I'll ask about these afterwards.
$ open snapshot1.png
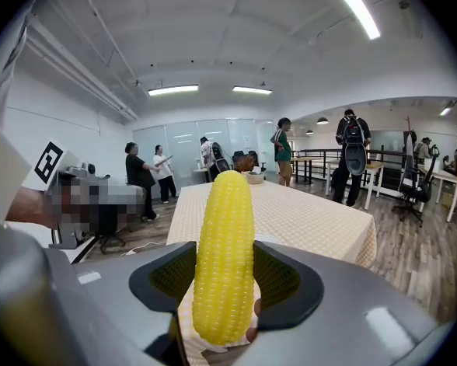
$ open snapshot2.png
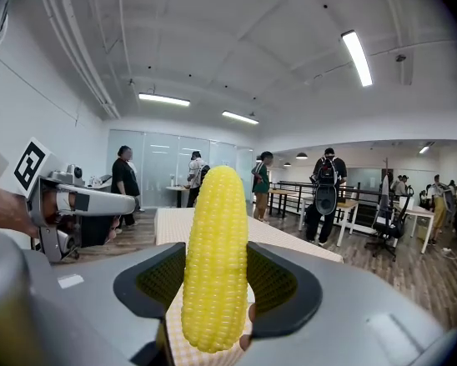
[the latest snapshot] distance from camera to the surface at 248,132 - 5.06 m
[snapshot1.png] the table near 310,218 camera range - 0.42 m
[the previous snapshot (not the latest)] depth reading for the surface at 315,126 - 4.45 m
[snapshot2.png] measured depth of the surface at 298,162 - 5.62 m
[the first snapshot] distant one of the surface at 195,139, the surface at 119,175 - the surface at 195,139
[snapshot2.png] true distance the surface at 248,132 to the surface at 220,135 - 1.34 m
